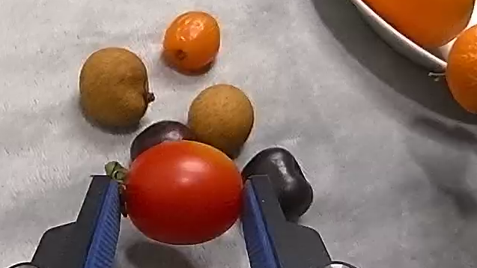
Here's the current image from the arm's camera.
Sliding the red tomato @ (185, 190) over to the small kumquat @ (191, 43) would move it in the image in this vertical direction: up.
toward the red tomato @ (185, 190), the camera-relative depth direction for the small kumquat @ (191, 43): closer
